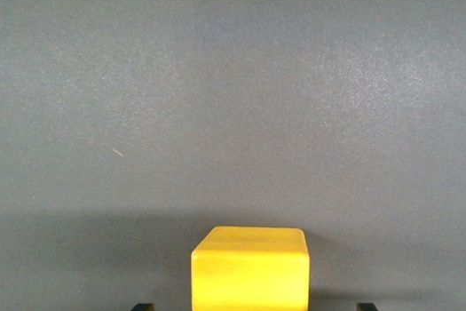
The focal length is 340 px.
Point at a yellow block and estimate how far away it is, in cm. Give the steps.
Pixel: (249, 270)
Opposite edges: (192, 292), (307, 295)
Apparent size = sqrt((307 - 192)**2 + (295 - 292)**2) = 115 px
True size ~ 4.7 cm
Distance = focal length * true size / apparent size = 340 * 4.7 / 115 = 13.9 cm
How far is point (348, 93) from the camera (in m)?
0.182
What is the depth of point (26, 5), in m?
0.180
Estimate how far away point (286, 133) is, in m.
0.185
